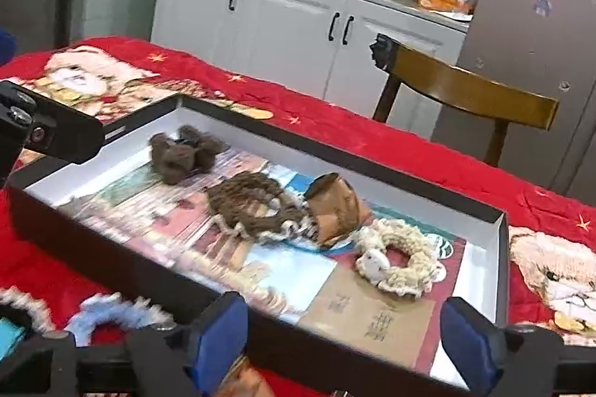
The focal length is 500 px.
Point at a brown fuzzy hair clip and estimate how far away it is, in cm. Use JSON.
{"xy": [174, 158], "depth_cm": 36.5}
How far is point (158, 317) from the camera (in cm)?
24.5
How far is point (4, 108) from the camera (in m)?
0.111
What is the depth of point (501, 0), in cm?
127.0
